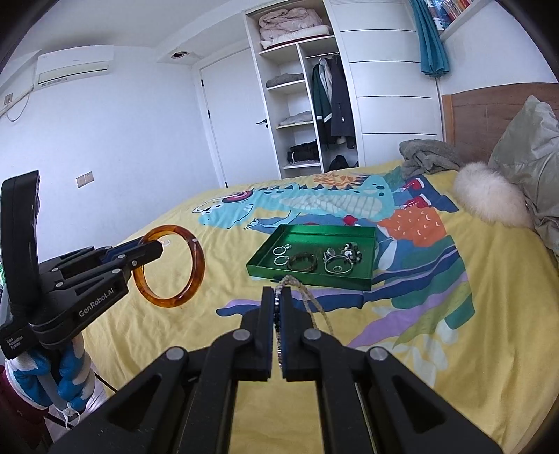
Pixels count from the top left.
Quick one: depth of the spot at pixel (x=230, y=206)?
a) 1.69 metres
b) 1.07 metres
b) 1.07 metres
What is the depth value of the spot at pixel (x=230, y=260)?
a) 0.36 metres
b) 0.62 metres
b) 0.62 metres
Distance of the spot at pixel (x=135, y=223) from camera < 3.4 metres?
a) No
b) Yes
b) Yes
